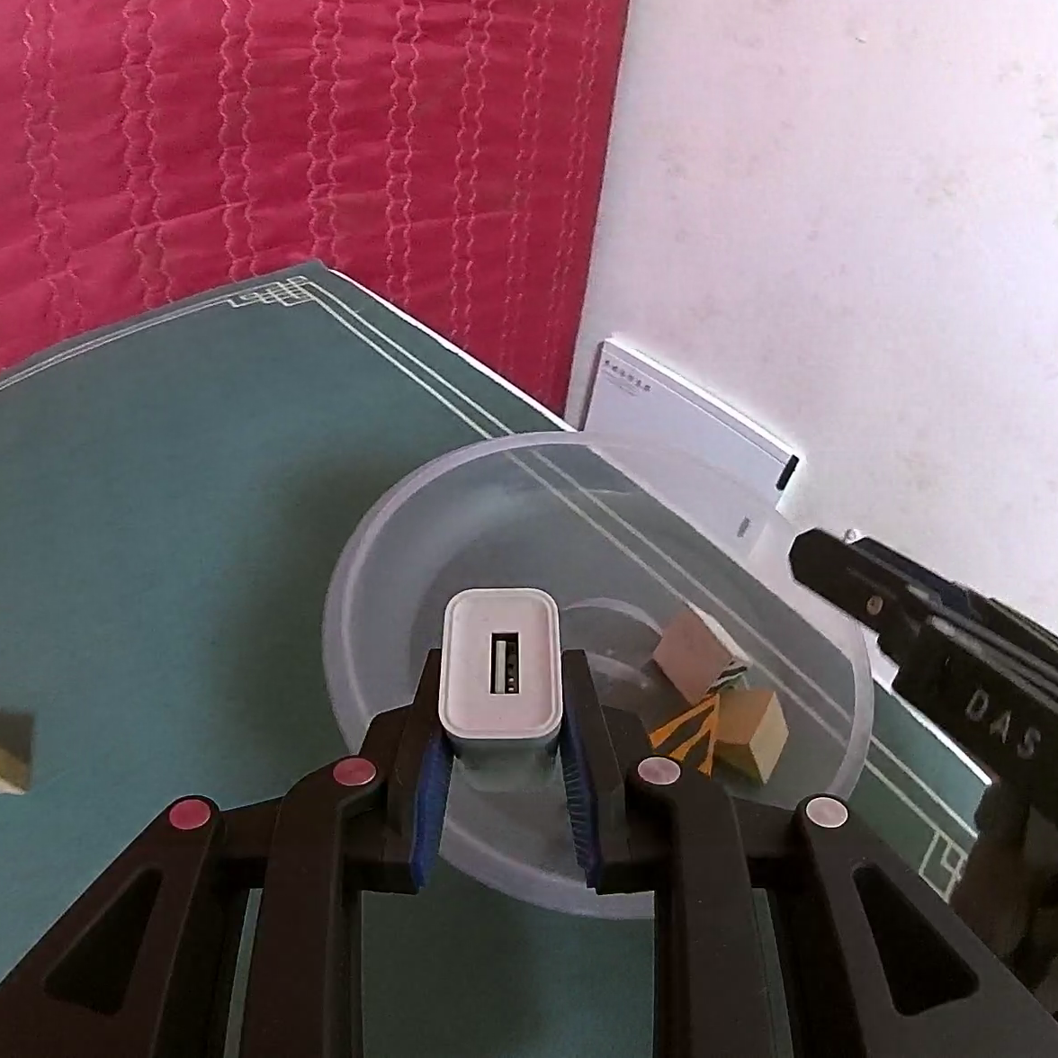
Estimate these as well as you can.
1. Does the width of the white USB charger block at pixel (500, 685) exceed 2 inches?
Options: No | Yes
No
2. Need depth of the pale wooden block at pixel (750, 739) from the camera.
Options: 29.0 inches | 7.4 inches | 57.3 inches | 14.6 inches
7.4 inches
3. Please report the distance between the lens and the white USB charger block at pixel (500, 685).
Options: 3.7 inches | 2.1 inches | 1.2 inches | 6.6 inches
3.7 inches
